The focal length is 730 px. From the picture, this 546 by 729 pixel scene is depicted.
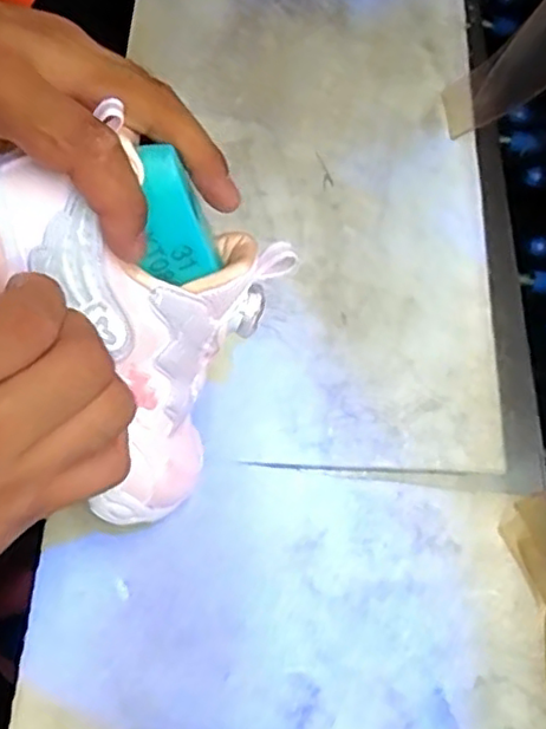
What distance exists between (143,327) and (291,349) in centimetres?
18.8

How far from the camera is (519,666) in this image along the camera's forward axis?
16.62 inches

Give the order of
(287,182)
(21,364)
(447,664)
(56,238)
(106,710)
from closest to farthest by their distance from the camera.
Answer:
1. (21,364)
2. (56,238)
3. (106,710)
4. (447,664)
5. (287,182)

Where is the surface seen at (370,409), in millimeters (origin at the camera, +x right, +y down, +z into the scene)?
(59, 27, 467)

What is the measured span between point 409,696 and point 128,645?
15.0 centimetres

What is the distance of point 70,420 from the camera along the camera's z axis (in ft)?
0.800

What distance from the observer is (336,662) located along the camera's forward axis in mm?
405

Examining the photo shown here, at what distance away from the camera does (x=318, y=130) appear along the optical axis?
0.557m

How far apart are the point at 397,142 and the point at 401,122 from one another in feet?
0.065

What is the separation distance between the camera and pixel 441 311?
19.81 inches

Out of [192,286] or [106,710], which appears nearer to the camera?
[192,286]

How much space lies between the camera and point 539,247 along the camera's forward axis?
2.030 feet

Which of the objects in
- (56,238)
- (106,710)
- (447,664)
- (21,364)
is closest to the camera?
(21,364)

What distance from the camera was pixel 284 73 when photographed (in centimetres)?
57.6

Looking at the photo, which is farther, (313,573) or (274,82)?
(274,82)

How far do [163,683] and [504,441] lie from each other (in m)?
0.249

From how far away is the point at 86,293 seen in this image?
28.2cm

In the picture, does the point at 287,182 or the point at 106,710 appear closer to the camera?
the point at 106,710

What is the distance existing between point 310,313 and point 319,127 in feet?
0.542

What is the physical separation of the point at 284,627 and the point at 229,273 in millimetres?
208

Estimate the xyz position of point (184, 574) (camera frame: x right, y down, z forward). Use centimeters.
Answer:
(-5.0, 11.6, 40.9)

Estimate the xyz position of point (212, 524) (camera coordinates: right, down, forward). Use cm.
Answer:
(-3.6, 9.0, 42.2)

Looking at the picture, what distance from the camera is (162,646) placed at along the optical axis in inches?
15.51
